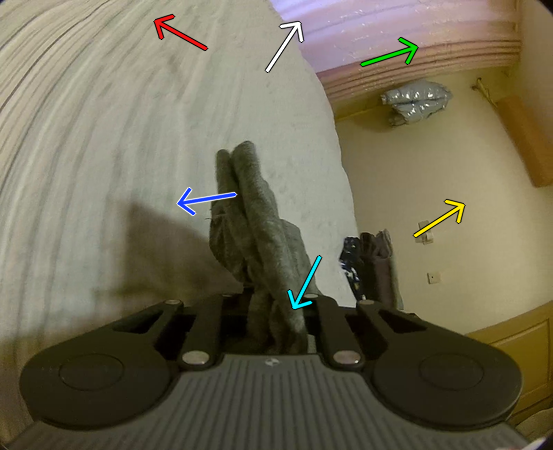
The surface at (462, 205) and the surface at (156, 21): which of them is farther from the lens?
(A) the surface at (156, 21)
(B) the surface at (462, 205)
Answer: B
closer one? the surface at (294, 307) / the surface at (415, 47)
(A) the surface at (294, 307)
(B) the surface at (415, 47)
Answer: A
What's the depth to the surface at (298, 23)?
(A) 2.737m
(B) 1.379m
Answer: B
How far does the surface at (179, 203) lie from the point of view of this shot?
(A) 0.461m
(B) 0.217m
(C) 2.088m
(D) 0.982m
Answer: B
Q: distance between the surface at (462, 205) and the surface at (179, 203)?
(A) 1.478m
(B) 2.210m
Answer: B
